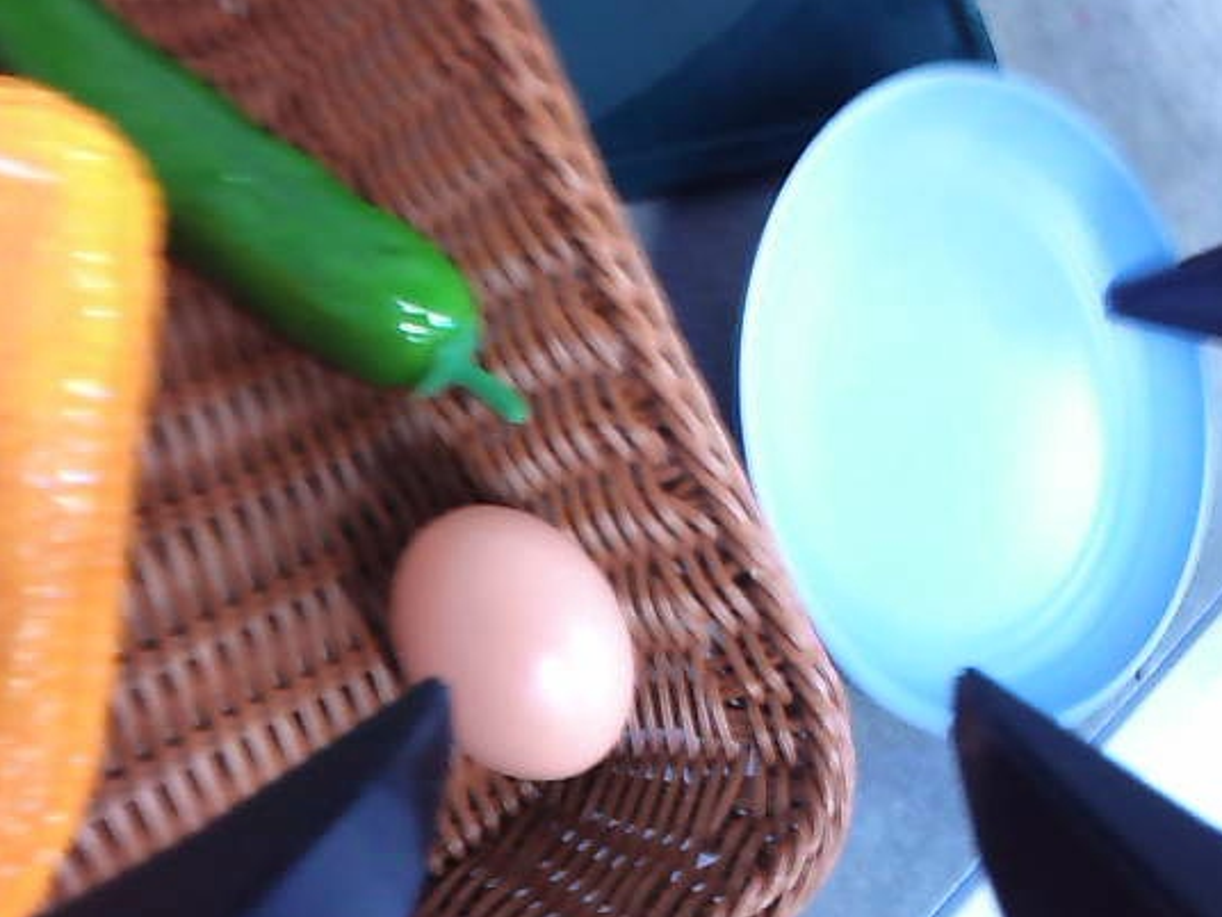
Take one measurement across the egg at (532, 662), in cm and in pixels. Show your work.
Actual span ≈ 6.0 cm
Endpoints: (428, 524), (604, 758)
Apparent span = √((604 - 428)² + (758 - 524)²) = 293 px
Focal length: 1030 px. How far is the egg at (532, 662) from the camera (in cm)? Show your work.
Distance from the camera = focal length · actual span / apparent span = 1030 · 6.0 / 293 = 21.1 cm
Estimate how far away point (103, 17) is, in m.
0.196
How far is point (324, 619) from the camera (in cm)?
22.2
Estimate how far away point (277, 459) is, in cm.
22.2
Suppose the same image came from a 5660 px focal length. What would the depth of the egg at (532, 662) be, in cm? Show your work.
Distance from the camera = focal length · actual span / apparent span = 5660 · 6.0 / 293 = 115.9 cm
